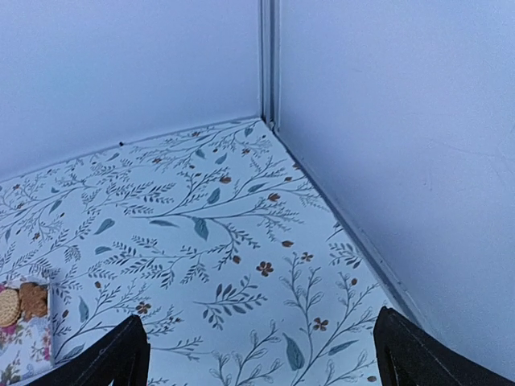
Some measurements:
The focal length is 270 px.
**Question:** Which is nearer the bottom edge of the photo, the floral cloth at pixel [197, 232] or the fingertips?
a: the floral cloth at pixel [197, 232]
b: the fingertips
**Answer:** b

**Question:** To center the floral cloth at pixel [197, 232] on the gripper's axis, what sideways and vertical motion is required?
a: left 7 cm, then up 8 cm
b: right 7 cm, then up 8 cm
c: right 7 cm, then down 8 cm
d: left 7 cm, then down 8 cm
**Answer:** d

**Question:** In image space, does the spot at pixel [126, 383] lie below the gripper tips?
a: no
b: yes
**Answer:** b

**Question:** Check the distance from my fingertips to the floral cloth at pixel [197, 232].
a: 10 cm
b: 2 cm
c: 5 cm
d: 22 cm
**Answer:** d

